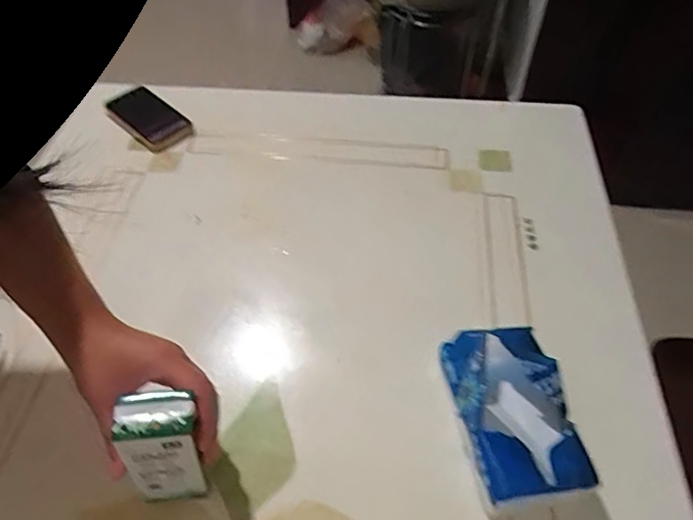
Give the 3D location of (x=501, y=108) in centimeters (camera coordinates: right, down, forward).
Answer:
(24.4, -23.8, 84.3)

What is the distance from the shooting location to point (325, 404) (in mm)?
610

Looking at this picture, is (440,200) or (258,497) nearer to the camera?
(258,497)

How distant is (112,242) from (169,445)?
34.0 centimetres

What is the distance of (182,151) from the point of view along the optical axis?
0.790m

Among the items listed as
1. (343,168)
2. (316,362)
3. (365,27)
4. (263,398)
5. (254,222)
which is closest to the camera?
(263,398)

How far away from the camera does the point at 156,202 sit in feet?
2.355

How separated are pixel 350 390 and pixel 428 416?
93 millimetres

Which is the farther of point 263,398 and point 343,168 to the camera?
point 343,168

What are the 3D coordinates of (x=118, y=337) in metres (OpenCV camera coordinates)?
(-0.188, 0.064, 0.442)

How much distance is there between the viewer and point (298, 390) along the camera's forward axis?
612mm

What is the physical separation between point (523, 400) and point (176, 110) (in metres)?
0.654

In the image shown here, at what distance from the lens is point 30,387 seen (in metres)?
0.553

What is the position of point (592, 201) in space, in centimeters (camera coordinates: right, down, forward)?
(31.6, -7.5, 68.9)

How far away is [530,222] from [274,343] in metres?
0.352

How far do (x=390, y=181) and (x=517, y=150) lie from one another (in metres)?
0.183

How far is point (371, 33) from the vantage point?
2.164 metres

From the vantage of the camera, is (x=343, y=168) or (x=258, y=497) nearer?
(x=258, y=497)

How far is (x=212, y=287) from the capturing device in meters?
0.655

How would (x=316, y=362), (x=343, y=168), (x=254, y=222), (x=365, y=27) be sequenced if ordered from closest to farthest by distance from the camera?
1. (x=316, y=362)
2. (x=254, y=222)
3. (x=343, y=168)
4. (x=365, y=27)

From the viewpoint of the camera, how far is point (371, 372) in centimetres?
62.5

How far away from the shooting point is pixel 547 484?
1.452ft

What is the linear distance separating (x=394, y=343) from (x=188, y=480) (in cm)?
27.8
